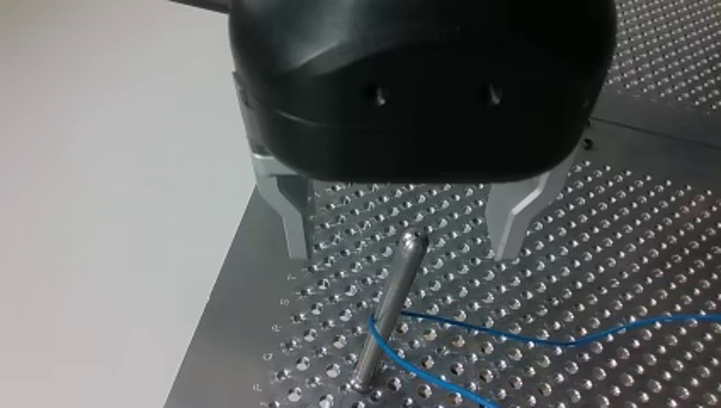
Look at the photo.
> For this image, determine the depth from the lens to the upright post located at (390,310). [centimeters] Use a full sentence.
The upright post located at (390,310) has a depth from the camera of 24.7 centimeters.
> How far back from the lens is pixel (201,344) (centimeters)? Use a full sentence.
The distance from the camera to pixel (201,344) comes out to 32.9 centimeters.
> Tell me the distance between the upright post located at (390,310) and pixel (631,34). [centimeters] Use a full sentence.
The estimated distance from pixel (631,34) to the upright post located at (390,310) is 57.5 centimeters.
